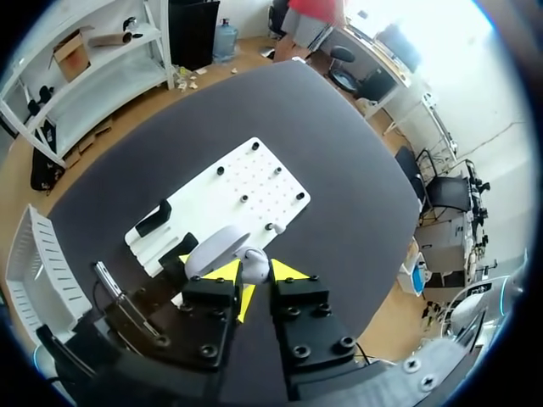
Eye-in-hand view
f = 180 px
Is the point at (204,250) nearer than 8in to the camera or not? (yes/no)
yes

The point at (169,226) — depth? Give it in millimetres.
249mm

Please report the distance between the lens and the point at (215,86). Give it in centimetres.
34.9cm

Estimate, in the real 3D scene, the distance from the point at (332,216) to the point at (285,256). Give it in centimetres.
12.5cm

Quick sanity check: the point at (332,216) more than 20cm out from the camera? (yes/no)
yes

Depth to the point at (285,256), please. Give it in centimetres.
29.1cm

